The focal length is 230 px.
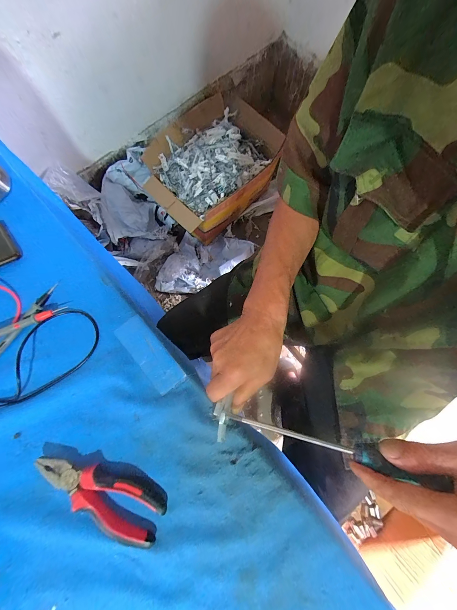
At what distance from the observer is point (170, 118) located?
0.875 m

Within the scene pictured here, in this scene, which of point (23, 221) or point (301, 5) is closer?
point (23, 221)

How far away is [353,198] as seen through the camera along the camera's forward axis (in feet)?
0.808

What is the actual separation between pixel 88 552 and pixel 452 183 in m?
0.516

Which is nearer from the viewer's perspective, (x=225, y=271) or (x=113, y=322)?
(x=113, y=322)

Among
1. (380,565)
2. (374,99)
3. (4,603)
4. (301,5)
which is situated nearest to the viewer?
(374,99)

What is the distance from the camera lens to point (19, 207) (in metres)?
0.378

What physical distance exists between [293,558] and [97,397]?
30.1 cm

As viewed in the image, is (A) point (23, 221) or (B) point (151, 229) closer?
(A) point (23, 221)

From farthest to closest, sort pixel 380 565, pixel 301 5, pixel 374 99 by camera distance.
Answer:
pixel 301 5, pixel 380 565, pixel 374 99

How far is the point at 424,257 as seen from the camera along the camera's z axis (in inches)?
8.69

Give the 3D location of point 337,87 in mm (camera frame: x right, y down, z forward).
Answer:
(110, -219, 234)

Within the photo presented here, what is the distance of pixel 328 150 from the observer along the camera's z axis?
26.4 cm

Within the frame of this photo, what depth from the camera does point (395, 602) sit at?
0.658 metres

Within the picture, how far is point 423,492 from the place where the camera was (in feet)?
0.615

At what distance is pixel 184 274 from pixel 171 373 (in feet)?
2.405

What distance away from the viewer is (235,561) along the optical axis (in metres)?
0.268

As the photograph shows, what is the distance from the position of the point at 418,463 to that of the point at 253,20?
52.73 inches

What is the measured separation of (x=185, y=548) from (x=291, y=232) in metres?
0.410

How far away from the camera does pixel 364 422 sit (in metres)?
0.412

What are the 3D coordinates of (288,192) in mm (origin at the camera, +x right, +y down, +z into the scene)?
(84, -155, 323)

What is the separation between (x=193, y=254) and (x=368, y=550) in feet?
4.013

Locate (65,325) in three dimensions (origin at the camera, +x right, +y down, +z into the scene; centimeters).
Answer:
(-22.8, 2.9, 32.6)
